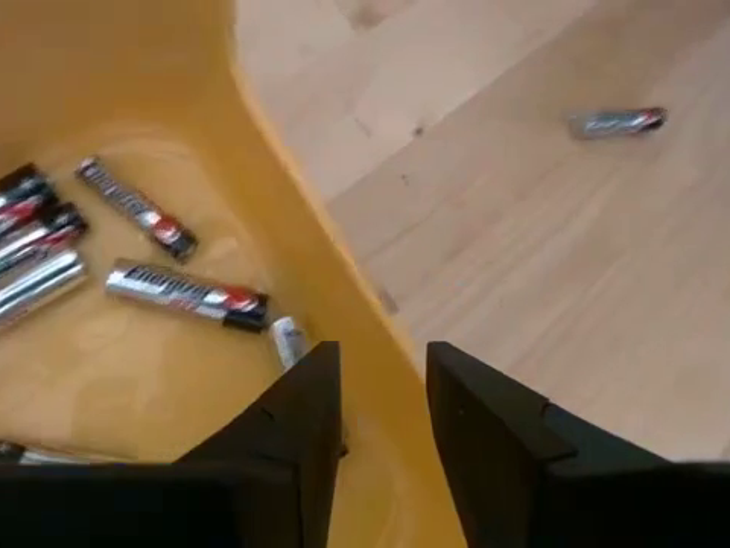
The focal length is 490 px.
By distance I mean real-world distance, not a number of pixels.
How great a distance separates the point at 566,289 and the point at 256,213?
0.13 metres

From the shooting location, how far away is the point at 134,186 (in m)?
0.16

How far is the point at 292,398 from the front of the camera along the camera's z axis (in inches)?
2.98

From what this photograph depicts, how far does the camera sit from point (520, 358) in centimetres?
20.1

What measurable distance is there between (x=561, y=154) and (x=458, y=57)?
6.2cm

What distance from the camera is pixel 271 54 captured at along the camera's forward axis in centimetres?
18.5

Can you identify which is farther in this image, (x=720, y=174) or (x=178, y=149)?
(x=720, y=174)

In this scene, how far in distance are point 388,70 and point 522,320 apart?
114 millimetres

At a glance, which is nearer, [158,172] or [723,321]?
[158,172]

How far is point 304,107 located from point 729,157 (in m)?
0.21

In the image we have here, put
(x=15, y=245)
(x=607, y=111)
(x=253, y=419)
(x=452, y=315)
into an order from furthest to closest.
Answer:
(x=607, y=111)
(x=452, y=315)
(x=15, y=245)
(x=253, y=419)

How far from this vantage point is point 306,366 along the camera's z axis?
0.295ft

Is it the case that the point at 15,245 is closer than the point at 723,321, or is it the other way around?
the point at 15,245

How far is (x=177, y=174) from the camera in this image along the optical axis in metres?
0.17

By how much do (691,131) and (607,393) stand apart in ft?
0.45

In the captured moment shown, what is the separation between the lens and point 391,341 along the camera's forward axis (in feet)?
0.46

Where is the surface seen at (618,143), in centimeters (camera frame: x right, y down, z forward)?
(11.6, -6.0, 23.2)

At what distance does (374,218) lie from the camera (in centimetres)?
18.9

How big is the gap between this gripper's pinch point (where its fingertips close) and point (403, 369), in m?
0.03

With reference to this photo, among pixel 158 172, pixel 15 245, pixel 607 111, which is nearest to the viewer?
pixel 15 245

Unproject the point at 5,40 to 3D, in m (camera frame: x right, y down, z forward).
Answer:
(-0.084, -0.055, 0.110)

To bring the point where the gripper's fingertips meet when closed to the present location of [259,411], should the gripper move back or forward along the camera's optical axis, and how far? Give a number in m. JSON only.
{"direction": "back", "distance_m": 0.039}

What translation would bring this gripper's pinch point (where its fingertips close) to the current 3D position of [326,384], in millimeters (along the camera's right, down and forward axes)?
(-11, -1, -23)

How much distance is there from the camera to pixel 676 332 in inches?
8.94

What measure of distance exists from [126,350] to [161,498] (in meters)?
0.14

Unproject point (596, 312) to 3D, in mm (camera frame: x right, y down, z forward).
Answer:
(99, 17, 215)

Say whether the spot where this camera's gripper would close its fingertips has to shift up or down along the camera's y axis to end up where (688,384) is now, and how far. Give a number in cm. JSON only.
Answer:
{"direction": "down", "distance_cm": 2.9}
